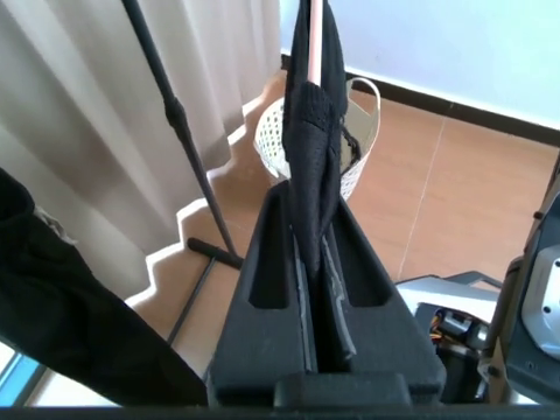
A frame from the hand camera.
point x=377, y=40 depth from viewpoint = 1.541 meters
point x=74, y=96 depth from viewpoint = 0.756 meters
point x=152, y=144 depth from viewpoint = 1.018 meters
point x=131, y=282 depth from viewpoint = 1.249 meters
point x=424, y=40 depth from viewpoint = 1.440 meters
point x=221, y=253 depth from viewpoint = 1.394 meters
